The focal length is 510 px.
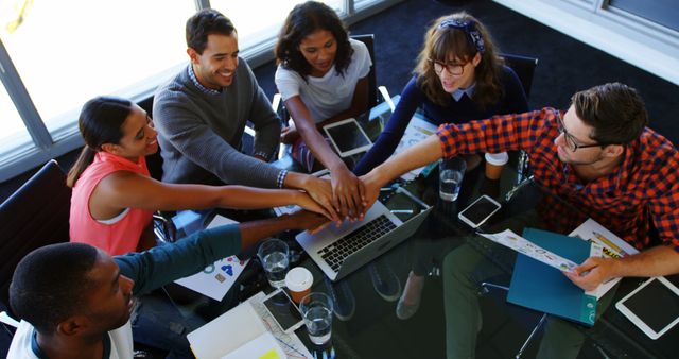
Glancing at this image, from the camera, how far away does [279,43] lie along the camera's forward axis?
243 centimetres

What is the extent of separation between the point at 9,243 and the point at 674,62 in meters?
4.34

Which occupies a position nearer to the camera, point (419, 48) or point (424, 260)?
point (424, 260)

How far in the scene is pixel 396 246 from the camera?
1.83m

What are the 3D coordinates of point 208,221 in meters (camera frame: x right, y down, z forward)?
(-0.50, 0.16, 1.98)

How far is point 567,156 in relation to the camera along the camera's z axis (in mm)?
1806

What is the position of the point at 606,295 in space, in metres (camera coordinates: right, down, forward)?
(0.84, 0.37, 1.62)

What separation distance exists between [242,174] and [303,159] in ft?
1.39

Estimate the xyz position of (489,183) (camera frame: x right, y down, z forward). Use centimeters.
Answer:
(60, 1, 207)

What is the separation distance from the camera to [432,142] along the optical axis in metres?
2.08

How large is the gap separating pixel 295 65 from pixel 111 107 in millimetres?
940

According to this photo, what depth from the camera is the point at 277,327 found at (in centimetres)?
157

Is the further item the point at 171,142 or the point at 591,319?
the point at 171,142

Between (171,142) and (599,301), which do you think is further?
(171,142)

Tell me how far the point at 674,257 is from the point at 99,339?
5.82 ft

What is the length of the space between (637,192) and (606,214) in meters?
0.19

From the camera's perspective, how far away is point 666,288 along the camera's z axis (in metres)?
1.63

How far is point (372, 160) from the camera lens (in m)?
2.21

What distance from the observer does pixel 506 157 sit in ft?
6.80

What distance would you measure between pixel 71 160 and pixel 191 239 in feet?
7.14

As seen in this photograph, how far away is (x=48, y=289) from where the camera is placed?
4.27ft

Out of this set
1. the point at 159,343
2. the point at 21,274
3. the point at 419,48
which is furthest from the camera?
the point at 419,48

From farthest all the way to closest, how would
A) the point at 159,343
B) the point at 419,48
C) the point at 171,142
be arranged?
the point at 419,48
the point at 171,142
the point at 159,343
